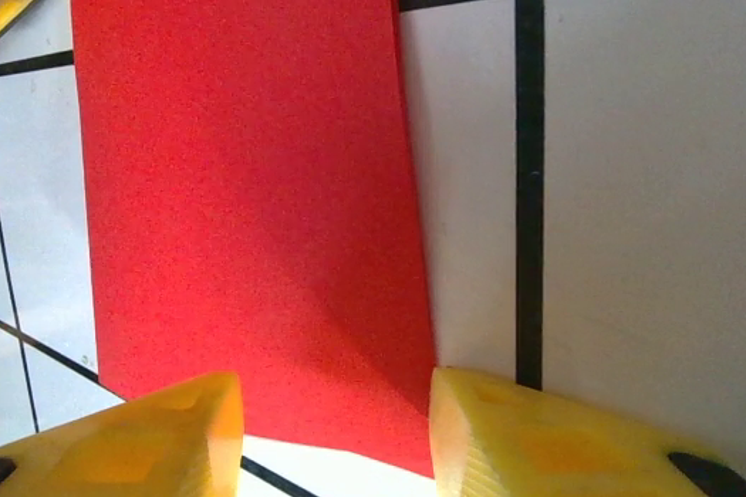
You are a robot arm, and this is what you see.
Q1. Relative to the gripper, where exactly is the paper located at <238, 132>: left/right, above/below, ahead/behind?
[a] left 0.8 inches / up 1.3 inches / forward 1.5 inches
[b] left 0.8 inches / down 1.3 inches / forward 1.5 inches
A1. a

